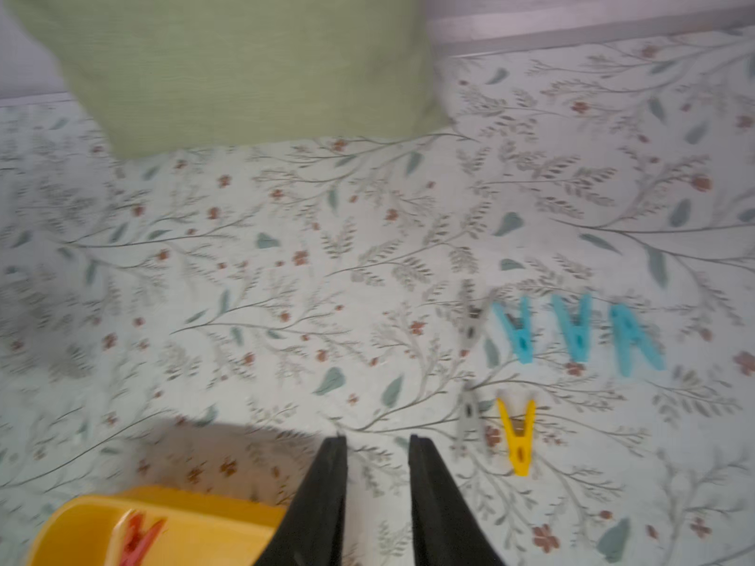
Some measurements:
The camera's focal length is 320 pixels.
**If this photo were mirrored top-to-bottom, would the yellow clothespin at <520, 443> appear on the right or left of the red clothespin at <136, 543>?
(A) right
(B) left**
A

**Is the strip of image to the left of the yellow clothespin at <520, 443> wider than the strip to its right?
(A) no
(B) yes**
B

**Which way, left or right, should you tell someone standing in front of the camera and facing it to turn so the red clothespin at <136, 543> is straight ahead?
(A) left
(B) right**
B

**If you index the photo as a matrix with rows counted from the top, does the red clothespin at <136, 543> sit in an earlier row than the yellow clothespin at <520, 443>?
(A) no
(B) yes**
A

